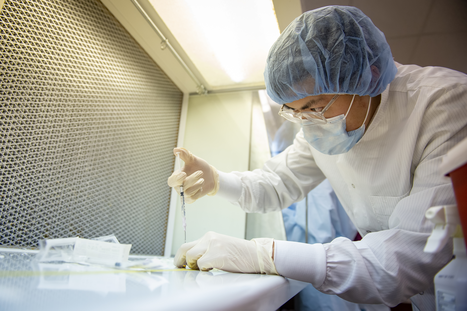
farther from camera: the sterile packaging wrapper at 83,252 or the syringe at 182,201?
syringe

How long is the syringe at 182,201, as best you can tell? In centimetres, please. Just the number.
19.6

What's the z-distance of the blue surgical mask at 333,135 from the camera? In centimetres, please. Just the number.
68.4

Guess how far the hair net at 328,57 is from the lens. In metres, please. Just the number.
0.615

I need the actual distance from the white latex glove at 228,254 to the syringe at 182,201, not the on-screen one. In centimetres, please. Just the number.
17.6

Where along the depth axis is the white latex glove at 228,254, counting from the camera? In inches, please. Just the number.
22.5

